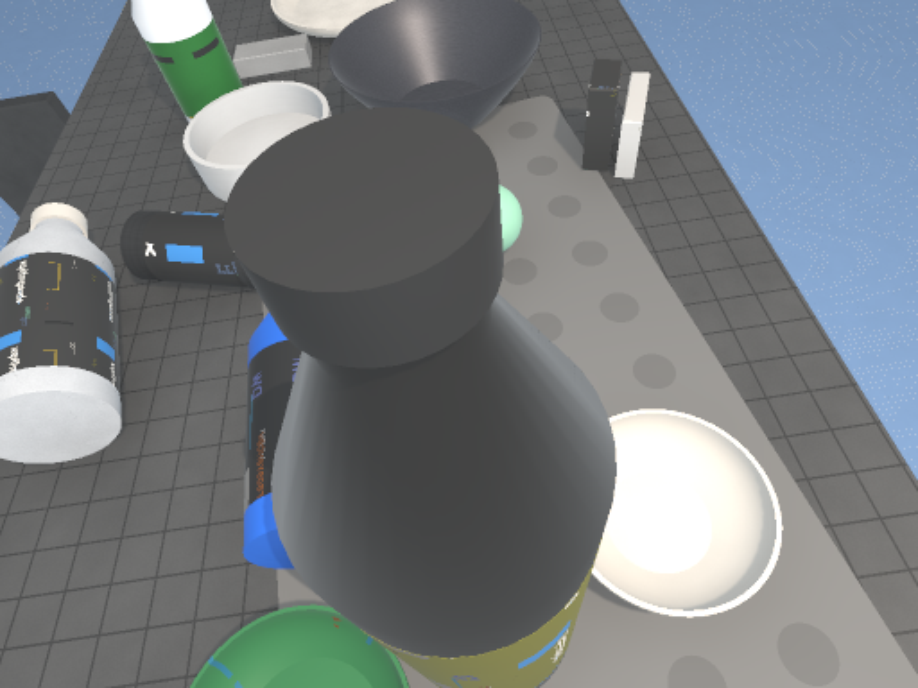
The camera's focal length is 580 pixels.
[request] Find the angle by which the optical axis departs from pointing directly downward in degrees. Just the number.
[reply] 36
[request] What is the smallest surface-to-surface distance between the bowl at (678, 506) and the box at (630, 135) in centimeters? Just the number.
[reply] 19
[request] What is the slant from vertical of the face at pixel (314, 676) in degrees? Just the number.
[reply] 90
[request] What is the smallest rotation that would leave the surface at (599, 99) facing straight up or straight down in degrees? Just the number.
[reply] 89
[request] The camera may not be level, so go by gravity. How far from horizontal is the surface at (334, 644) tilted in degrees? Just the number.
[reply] 42
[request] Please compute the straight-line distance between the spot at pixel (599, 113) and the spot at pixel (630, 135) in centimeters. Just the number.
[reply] 2
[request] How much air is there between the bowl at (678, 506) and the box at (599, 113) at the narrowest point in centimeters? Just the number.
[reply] 19
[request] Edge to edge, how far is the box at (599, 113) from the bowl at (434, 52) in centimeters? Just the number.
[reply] 4
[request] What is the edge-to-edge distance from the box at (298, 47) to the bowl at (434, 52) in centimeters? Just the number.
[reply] 8
